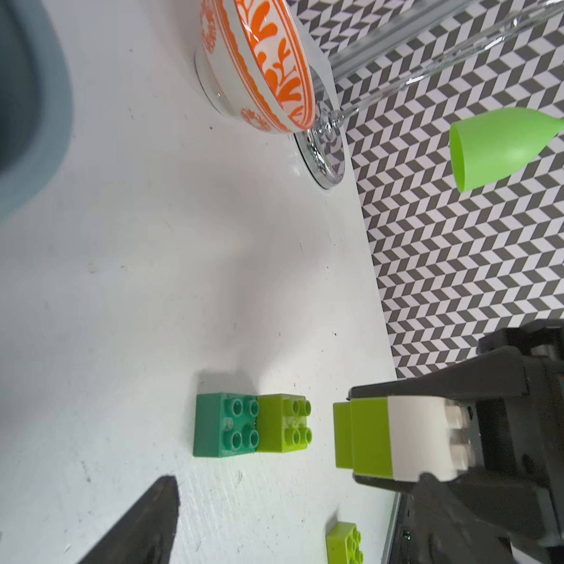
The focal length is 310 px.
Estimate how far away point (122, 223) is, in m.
0.160
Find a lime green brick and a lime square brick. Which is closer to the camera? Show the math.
Lime green brick: at (286, 435), depth ≈ 19.2 cm
Lime square brick: at (342, 541), depth ≈ 28.0 cm
Compare the depths: 19.2 < 28.0
Closer to the camera: lime green brick
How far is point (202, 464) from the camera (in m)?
0.180
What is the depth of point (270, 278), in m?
0.281
